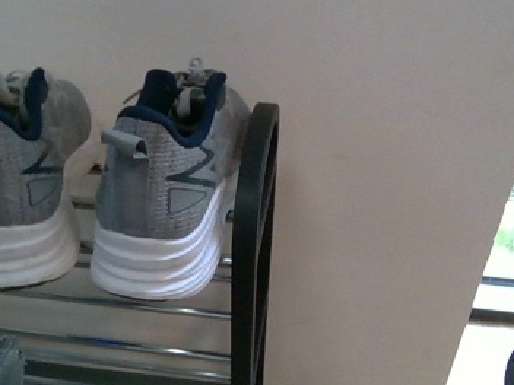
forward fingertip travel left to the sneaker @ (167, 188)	23.7cm
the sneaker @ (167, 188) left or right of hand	Left
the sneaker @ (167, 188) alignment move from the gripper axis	Left by 3.9cm, then down by 8.4cm
